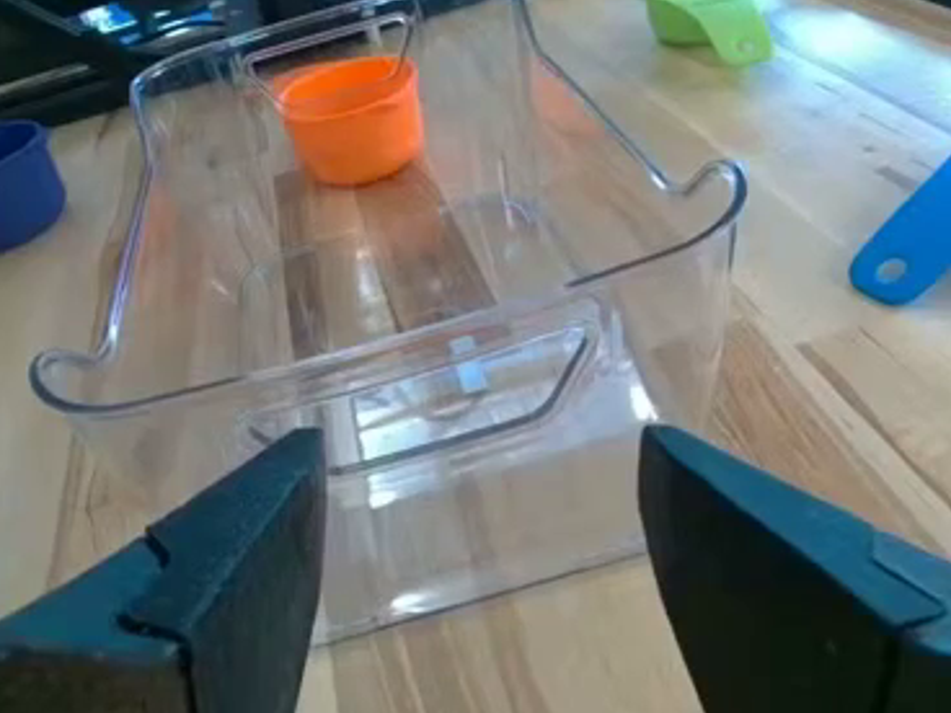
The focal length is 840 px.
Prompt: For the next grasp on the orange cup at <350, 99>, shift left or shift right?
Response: left

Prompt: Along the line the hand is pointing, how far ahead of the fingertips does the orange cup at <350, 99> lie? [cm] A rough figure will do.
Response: 40 centimeters

